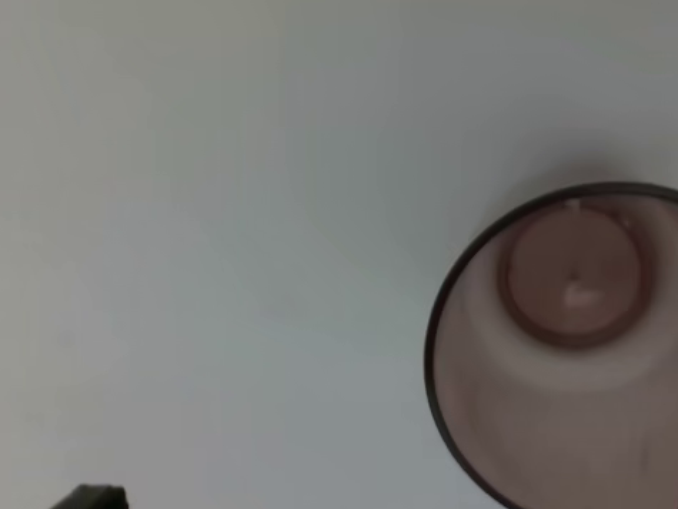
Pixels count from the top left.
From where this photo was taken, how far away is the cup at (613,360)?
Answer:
about 10.2 inches
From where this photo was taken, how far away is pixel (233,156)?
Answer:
about 10.7 inches
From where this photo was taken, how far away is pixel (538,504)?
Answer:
about 6.8 inches
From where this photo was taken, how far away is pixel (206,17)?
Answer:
about 10.4 inches
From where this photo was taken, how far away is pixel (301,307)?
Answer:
about 10.9 inches
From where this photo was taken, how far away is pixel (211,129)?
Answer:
about 10.7 inches
